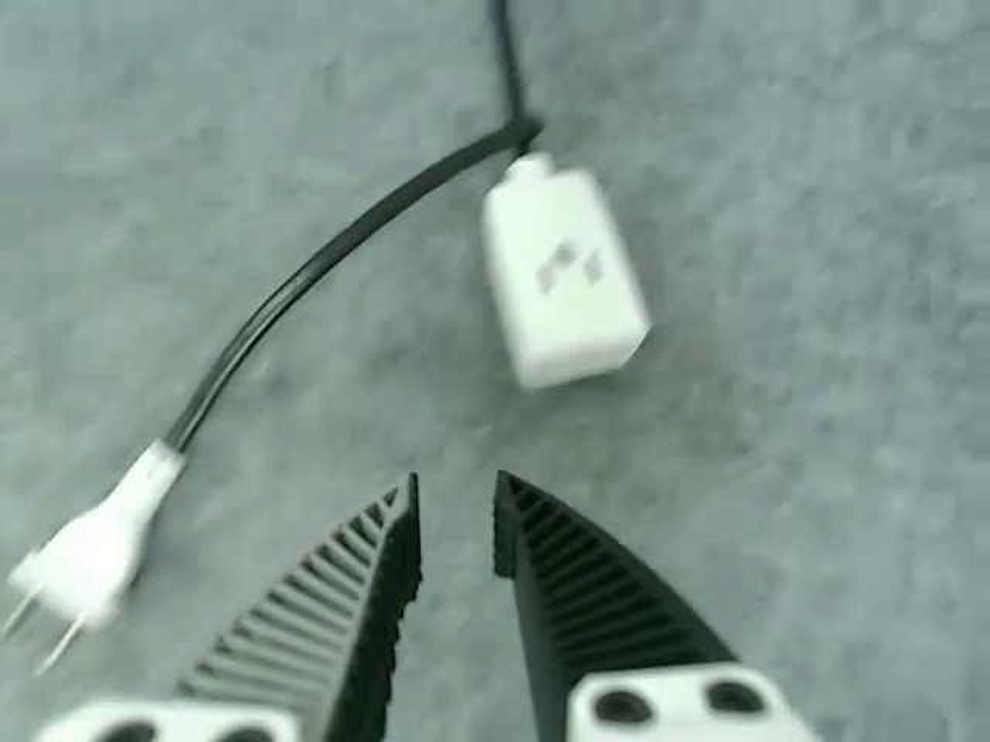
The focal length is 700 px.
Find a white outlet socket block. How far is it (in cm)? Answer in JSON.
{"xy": [560, 292], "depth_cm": 16.6}
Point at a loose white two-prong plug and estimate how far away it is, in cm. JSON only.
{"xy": [92, 560], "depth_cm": 15.5}
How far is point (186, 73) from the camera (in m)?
0.181
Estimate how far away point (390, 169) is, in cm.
18.7
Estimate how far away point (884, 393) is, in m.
0.203
